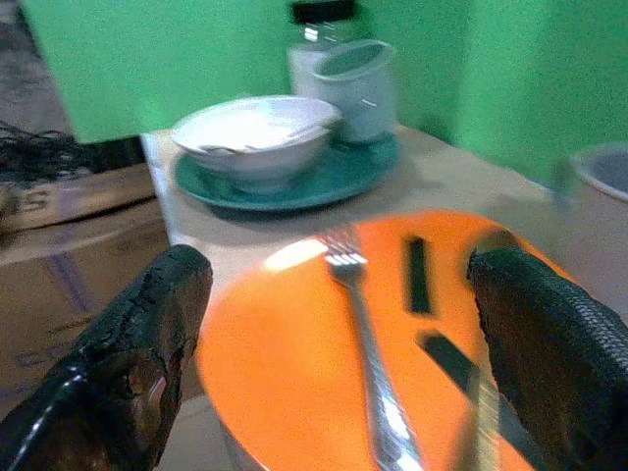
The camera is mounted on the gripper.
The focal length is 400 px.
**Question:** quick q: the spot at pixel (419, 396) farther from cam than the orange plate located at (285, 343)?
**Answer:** no

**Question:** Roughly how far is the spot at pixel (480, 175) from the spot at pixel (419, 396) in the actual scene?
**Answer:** 26.6 cm

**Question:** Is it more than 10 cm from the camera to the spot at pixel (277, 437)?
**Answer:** yes

